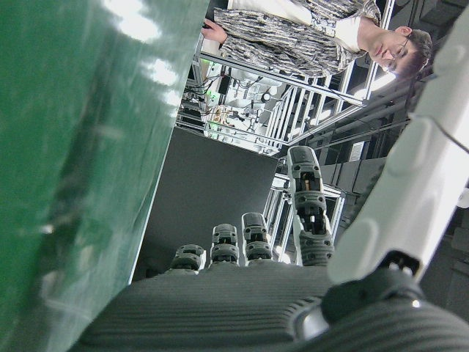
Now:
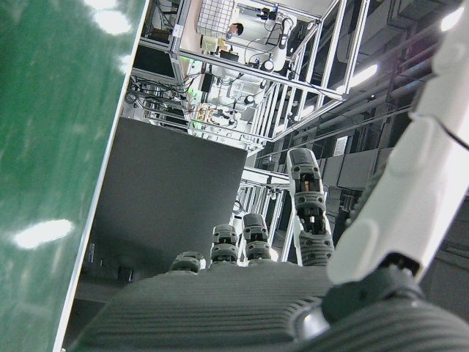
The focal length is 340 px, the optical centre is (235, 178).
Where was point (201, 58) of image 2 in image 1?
[221, 61]
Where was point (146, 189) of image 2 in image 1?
[176, 193]
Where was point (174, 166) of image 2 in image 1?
[205, 171]
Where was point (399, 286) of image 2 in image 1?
on the gripper
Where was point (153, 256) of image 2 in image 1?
hidden
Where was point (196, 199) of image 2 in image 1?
[225, 205]
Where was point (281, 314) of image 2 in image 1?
on the gripper
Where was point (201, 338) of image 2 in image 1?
on the gripper
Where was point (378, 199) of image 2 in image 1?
on the gripper
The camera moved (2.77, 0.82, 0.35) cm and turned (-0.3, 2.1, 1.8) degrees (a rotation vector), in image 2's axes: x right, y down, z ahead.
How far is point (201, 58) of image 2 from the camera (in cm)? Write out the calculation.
Same point in image 1: (221, 61)
Lens distortion: small
Corrected for the turn = (221, 61) rotated by (0.3, -2.1, -1.8) degrees = (205, 59)
Disparity in x = 205 − 201 = 4 px, too small to triangulate
Depth ≈ 234.3 cm
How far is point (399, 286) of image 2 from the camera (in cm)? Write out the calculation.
Same point in image 1: it moves with the camera, so can't triangulate
Depth ≈ 6.4 cm
